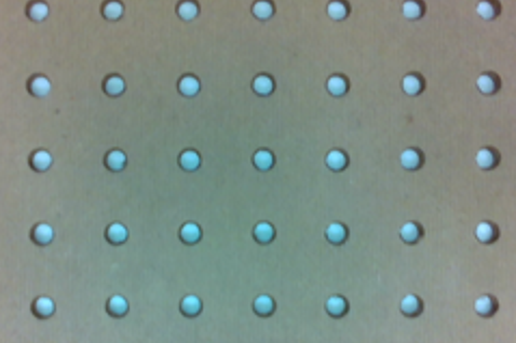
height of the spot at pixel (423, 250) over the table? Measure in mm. 0 millimeters
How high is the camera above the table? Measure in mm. 211 millimeters
